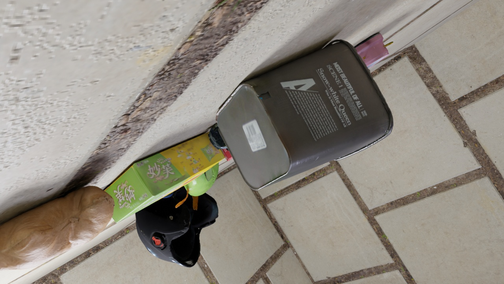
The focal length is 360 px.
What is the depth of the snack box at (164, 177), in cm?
73.6
